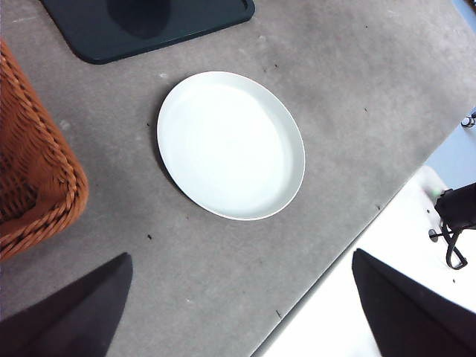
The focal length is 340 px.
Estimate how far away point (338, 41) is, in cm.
57.3
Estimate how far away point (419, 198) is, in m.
0.531
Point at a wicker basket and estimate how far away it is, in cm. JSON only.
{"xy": [43, 182], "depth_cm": 28.0}
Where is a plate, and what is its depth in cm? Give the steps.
Pixel: (230, 140)
Endpoints: (173, 88), (288, 203)
Apparent size = √((288 - 173)² + (203 - 88)²) = 163 px
Actual size ≈ 18.7 cm
Distance = focal length · actual size / apparent size = 340 · 18.7 / 163 = 39.0 cm
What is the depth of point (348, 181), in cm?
47.5
